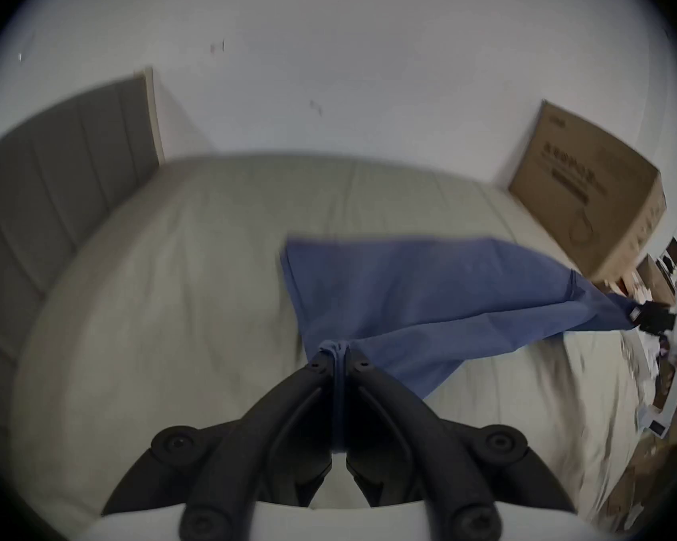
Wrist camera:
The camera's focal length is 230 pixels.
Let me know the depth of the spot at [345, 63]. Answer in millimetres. 490
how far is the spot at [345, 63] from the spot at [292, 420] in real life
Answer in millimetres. 793
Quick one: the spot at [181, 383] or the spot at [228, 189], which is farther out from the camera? spot at [228, 189]
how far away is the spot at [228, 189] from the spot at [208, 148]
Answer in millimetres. 344
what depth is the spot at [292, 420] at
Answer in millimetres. 62
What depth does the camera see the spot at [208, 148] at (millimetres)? 642
